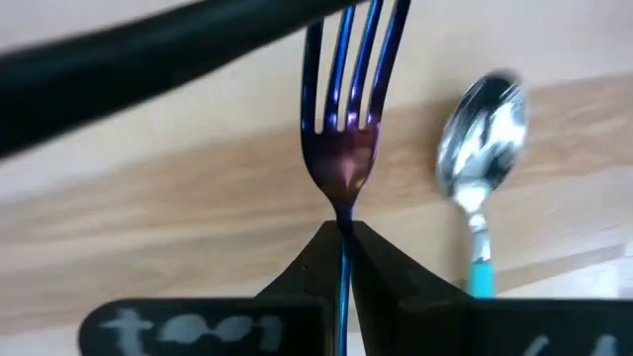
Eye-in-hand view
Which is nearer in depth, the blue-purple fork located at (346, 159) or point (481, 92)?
The blue-purple fork located at (346, 159).
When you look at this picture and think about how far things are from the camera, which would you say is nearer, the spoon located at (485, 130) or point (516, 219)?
The spoon located at (485, 130).
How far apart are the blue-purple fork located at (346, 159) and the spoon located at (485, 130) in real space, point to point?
6.9 cm.
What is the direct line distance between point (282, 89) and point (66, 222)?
10.8 cm.
